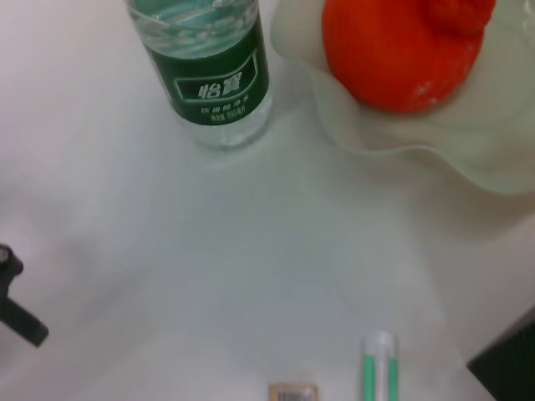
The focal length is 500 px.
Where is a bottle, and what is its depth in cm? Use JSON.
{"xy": [203, 43], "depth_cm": 22.5}
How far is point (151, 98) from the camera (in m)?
0.325
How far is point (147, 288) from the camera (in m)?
0.269
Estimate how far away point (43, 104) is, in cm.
33.0
